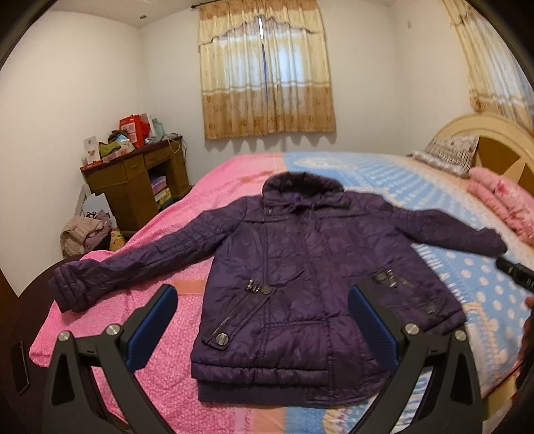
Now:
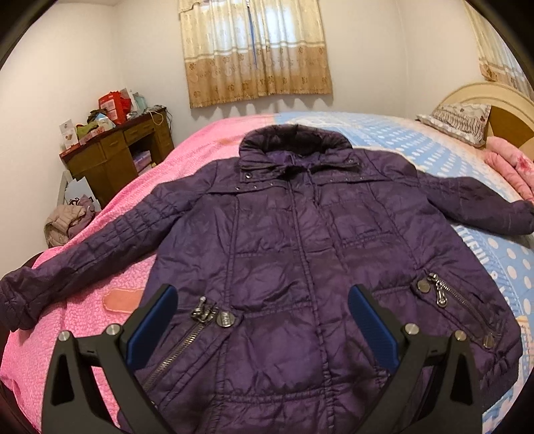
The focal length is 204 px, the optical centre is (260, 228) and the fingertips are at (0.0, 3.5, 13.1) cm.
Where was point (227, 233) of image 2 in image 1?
[261, 246]
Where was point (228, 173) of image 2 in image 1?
[255, 207]
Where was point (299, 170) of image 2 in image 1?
[306, 208]
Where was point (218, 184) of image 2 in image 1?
[249, 215]
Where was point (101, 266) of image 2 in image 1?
[169, 263]
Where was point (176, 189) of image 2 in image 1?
[218, 216]
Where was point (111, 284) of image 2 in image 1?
[174, 277]
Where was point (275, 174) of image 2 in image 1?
[289, 210]
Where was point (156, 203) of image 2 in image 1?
[206, 225]
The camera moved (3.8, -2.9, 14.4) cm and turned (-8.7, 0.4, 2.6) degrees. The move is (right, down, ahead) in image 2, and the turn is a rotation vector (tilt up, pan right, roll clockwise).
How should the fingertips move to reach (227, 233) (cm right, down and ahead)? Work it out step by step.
Same point in image 1: (261, 246)
Lens distortion: small
With the camera's turn undone = (261, 246) rotated by (8.7, -0.4, -2.6) degrees = (260, 215)
Shift in x = 260 − 227 = 33 px
Pixels from centre = 260 − 260 = 0 px
Depth = (focal length × move right − pixels from centre × move ahead) / shift = (204 × 3.8 − 0 × 14.4) / 33 = (775.2 − 0) / 33 = 775.2 / 33 = 23.5 cm
Right of the camera = (x − centre x) × depth / focal length = (227 − 260) × 23.5 / 204 = -3.8 cm
Down from the camera = (y − centre y) × depth / focal length = (233 − 228) × 23.5 / 204 = 0.6 cm
From the fingertips = (right, down, depth) − fingertips = (-3.8, 0.6, 23.5) − (0.0, 3.5, 13.1) = (-3.8, -2.9, 10.4) cm
Is that point where the fingertips would close? no
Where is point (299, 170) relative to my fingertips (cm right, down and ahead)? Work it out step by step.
Same point in image 1: (306, 208)
Lens distortion: small
With the camera's turn undone = (306, 208) rotated by (8.7, -0.4, -2.6) degrees = (304, 174)
Shift in x = 304 − 299 = 5 px, too small to triangulate
Depth ≈ 32.6 cm
Right of the camera ≈ 6.6 cm
Down from the camera ≈ -9.7 cm
From the fingertips = (right, down, depth) − fingertips = (6.6, -9.7, 32.6) − (0.0, 3.5, 13.1) = (6.6, -13.2, 19.5) cm
Is that point where the fingertips would close? no
